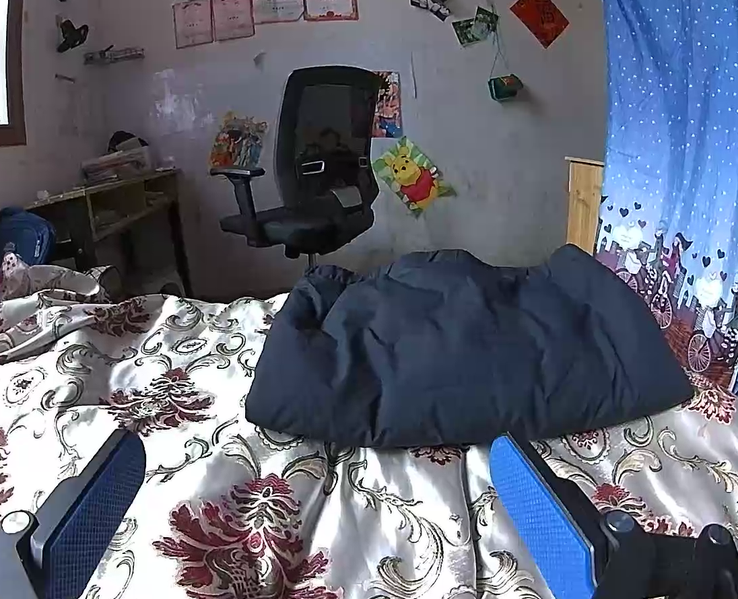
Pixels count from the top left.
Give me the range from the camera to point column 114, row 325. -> Point column 114, row 325 sits about 0.65 m away.
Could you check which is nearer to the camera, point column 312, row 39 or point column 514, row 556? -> Looks like point column 514, row 556.
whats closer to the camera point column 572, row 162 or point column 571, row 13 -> Pretty sure it's point column 572, row 162.
